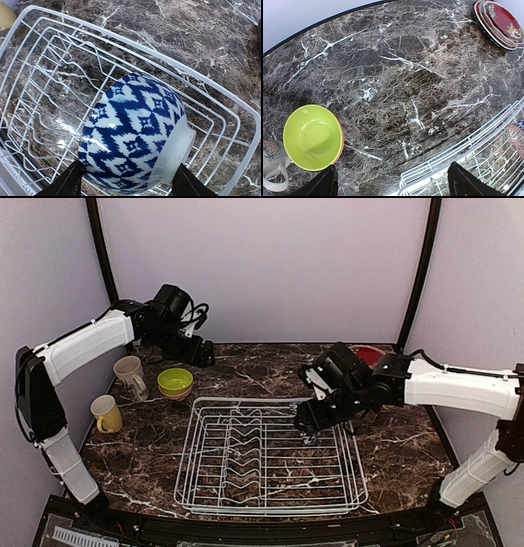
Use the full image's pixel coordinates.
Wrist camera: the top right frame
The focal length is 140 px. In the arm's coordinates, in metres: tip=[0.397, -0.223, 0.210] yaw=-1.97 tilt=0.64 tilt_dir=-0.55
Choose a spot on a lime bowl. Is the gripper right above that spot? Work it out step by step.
Lime bowl: at (312, 136)
Going straight down, the gripper lands at: (382, 144)
Gap right in the image ≈ -0.138 m
Gap up in the image ≈ 0.013 m
Image right, in the arm's axes = (cos(yaw), sin(yaw)) = (cos(-1.97), sin(-1.97)) = (-0.389, -0.921)
Image up, in the arm's axes = (-sin(yaw), cos(yaw)) = (0.921, -0.389)
Move = gap right × image right + gap up × image up = -0.138 × (-0.389, -0.921) + 0.013 × (0.921, -0.389) = (0.066, 0.122) m
Goal = tip + move = (0.397, -0.223) + (0.066, 0.122) = (0.463, -0.101) m
Distance to move = √(0.066² + 0.122²) = 0.139 m
Lined up (within 0.02 m)? 0.139 ≥ 0.02, so no
